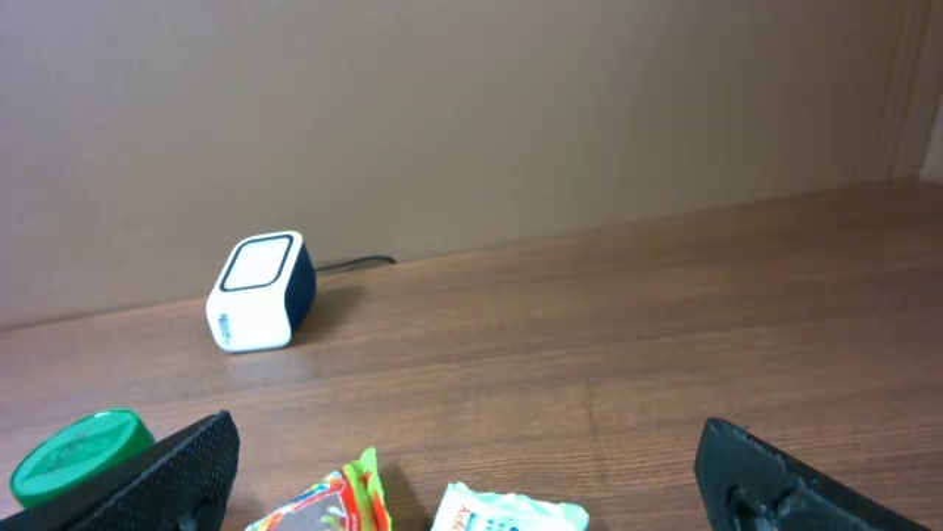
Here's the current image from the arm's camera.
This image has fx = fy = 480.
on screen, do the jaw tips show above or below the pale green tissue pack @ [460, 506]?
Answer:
above
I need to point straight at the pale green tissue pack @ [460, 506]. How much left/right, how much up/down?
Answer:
left: 0.2 inches; down: 6.1 inches
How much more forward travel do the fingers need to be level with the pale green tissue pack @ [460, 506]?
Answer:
4.3 inches
